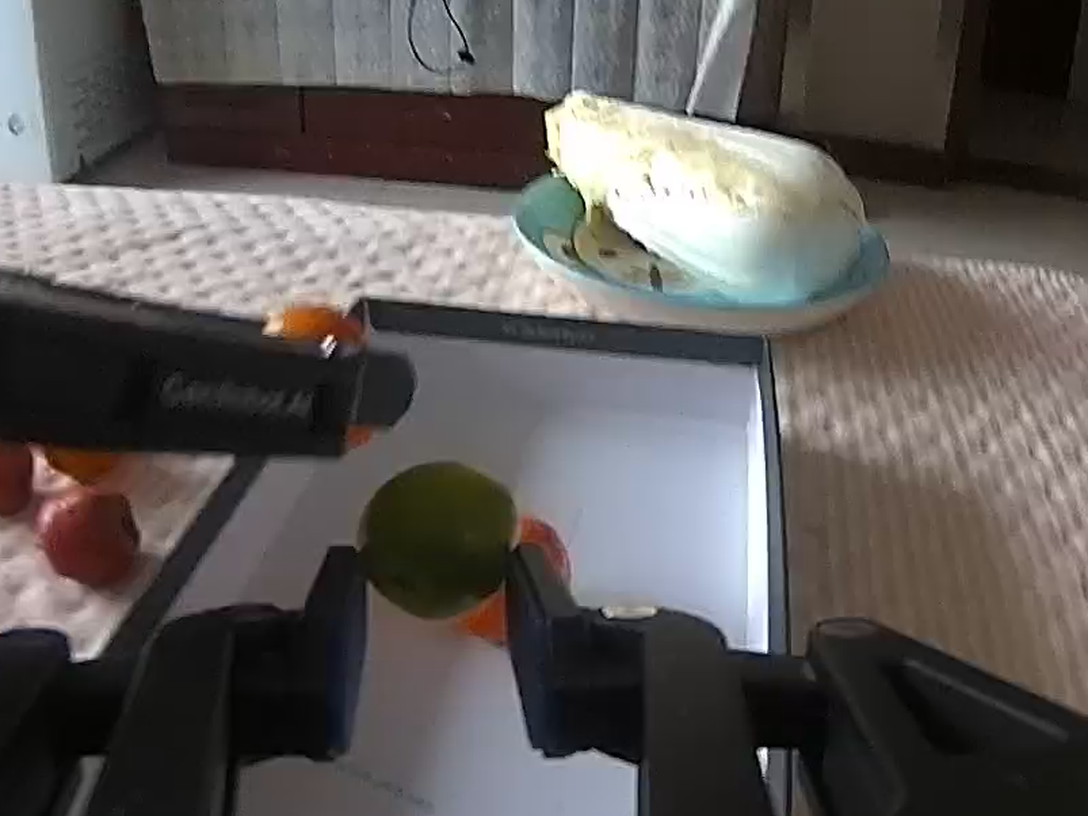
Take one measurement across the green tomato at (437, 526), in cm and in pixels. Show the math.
True span ~ 2.3 cm
Edge pixels: (414, 615), (455, 462)
Span in the image = sqrt((455 - 414)**2 + (615 - 462)**2) = 158 px
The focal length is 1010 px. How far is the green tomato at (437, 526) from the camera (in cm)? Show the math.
Distance from the camera = focal length * true span / span in the image = 1010 * 2.3 / 158 = 14.7 cm
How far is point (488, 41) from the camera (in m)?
1.789
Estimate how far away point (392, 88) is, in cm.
188.1
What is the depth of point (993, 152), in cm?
220.4
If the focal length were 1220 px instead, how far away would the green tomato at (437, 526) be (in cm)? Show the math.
Distance from the camera = focal length * true span / span in the image = 1220 * 2.3 / 158 = 17.8 cm
